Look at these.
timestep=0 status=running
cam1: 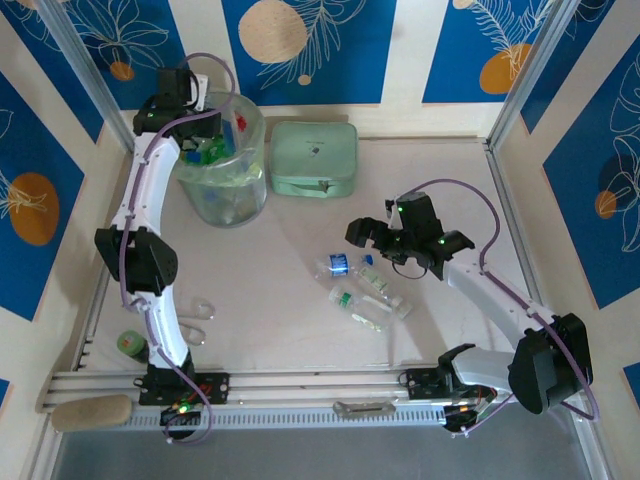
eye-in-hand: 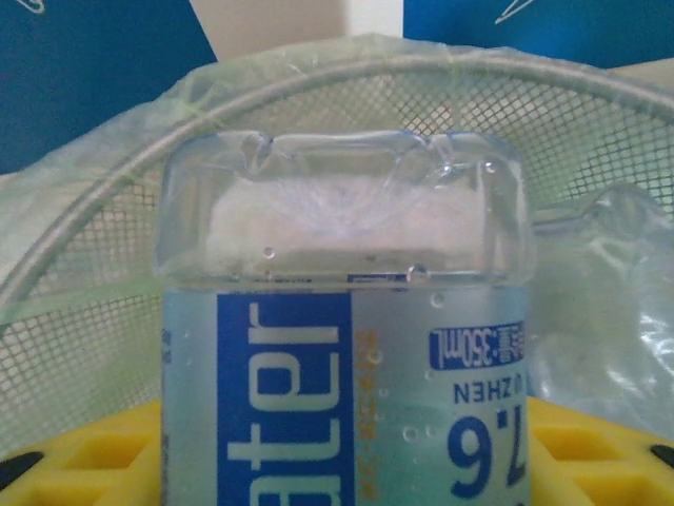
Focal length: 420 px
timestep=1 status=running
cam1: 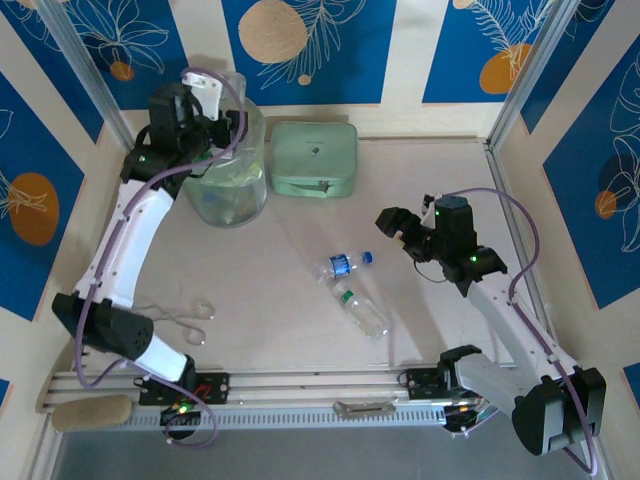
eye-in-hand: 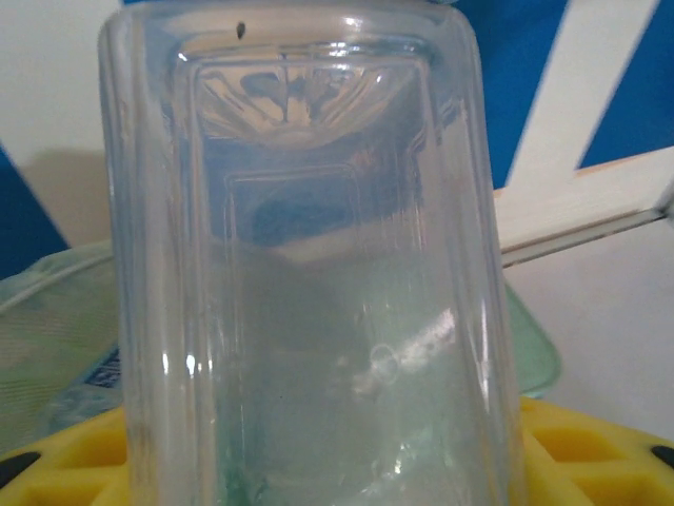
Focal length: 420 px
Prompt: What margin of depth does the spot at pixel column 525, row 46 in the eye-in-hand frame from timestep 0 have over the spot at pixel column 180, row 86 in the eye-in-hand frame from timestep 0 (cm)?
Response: by 14.5 cm

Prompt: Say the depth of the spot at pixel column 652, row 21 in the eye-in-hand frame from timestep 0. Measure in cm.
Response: Roughly 28.1 cm.

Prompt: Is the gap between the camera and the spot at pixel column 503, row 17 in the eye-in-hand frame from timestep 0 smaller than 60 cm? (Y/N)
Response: Y.

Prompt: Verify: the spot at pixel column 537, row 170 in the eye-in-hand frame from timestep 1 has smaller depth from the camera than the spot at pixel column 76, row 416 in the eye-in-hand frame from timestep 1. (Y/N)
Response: N.

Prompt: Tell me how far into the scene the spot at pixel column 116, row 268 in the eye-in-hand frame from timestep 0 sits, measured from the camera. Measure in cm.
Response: It's 14.6 cm away.

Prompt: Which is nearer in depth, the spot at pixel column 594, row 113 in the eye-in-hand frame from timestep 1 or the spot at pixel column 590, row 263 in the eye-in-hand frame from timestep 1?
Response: The spot at pixel column 594, row 113 in the eye-in-hand frame from timestep 1, by the look of it.

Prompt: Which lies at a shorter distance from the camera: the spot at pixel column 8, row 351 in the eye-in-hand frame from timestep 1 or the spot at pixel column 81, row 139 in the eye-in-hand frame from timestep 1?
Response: It's the spot at pixel column 8, row 351 in the eye-in-hand frame from timestep 1.

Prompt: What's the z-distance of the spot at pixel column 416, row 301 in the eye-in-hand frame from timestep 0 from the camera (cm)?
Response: 5.2 cm, roughly.

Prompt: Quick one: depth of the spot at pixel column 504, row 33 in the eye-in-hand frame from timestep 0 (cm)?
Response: Approximately 27.8 cm.

